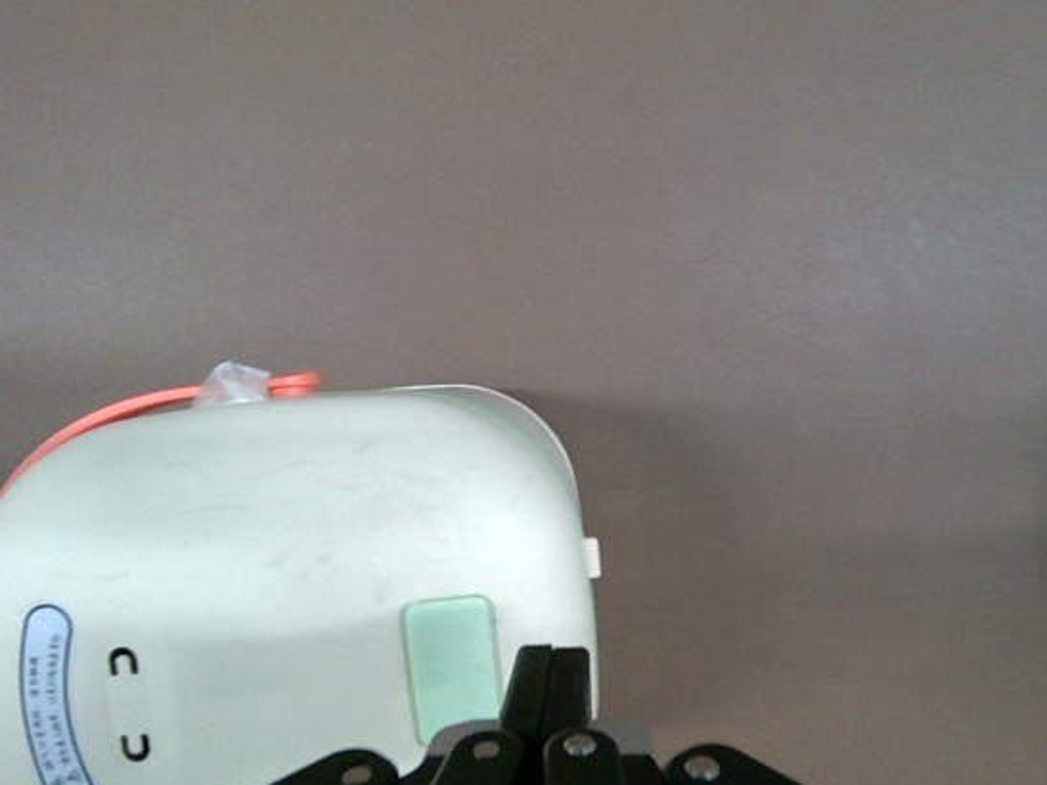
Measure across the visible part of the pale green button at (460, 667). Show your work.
Actual size ≈ 2.6 cm
Edge pixels: (406, 673), (498, 664)
Size in the image = √((498 − 406)² + (673 − 664)²) = 92 px
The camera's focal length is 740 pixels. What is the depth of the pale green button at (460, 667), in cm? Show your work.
Depth = focal length × actual size / size in the image = 740 × 2.6 / 92 = 20.9 cm
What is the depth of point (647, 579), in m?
0.40
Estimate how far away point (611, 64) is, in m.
0.38
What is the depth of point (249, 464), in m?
0.21
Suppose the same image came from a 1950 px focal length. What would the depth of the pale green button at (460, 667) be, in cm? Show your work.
Depth = focal length × actual size / size in the image = 1950 × 2.6 / 92 = 55.1 cm
